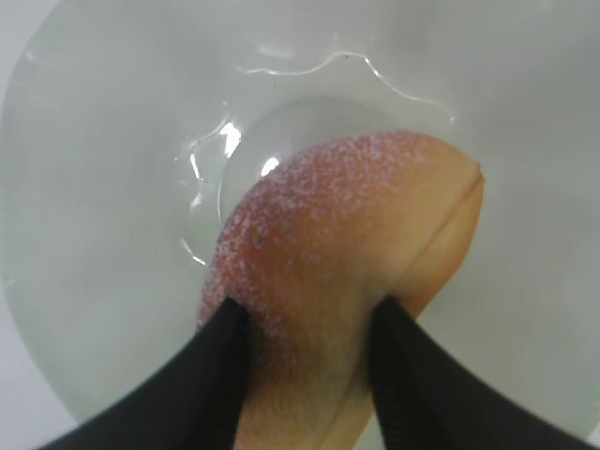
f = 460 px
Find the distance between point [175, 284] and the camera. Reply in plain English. Close to 193 mm.
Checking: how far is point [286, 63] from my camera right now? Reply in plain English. About 193 mm from the camera.
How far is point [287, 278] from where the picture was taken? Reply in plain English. Its depth is about 105 mm.
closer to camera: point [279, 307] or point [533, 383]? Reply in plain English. Point [279, 307], I think.
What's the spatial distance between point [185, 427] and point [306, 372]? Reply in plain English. That's roughly 43 mm.
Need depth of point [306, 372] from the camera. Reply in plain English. Around 105 mm.
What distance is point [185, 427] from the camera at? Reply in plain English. The depth is 66 mm.
